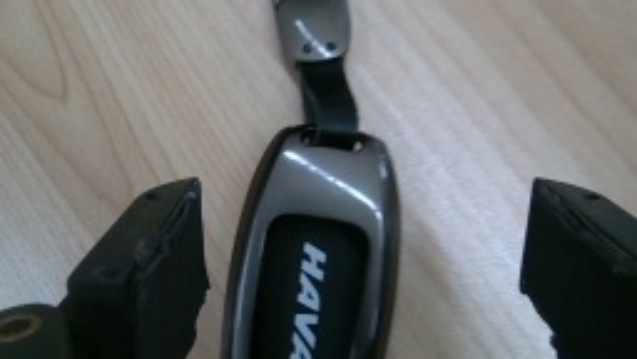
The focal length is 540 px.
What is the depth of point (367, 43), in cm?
15.7
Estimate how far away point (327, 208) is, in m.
0.13
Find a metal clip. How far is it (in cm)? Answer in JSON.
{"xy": [312, 18], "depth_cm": 15.0}
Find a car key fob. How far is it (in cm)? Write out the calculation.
Location: (317, 248)
Edges: (236, 239), (396, 266)
Apparent size = sqrt((396 - 236)^2 + (266 - 239)^2) = 162 px
Physical size: about 3.9 cm
Distance from the camera = focal length * physical size / apparent size = 540 * 3.9 / 162 = 13.0 cm
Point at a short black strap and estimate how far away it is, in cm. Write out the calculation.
Location: (332, 115)
Edges: (304, 107), (351, 101)
Apparent size = sqrt((351 - 304)^2 + (107 - 101)^2) = 47 px
Physical size: about 1.2 cm
Distance from the camera = focal length * physical size / apparent size = 540 * 1.2 / 47 = 13.8 cm
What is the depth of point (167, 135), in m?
0.16
